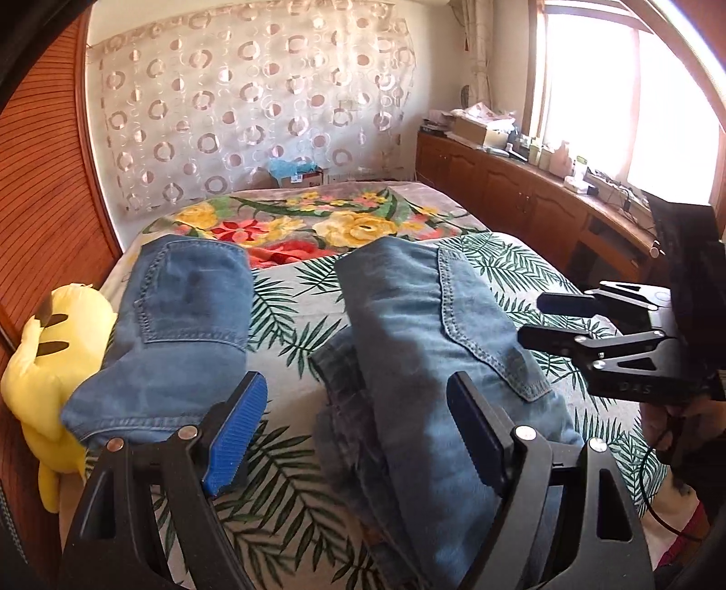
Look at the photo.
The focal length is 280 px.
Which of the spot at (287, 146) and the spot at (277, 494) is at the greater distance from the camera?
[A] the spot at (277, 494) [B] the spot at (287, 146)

B

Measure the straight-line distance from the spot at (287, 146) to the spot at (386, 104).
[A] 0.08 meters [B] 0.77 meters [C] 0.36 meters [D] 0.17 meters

B

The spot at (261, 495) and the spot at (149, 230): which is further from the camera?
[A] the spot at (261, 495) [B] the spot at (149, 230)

B

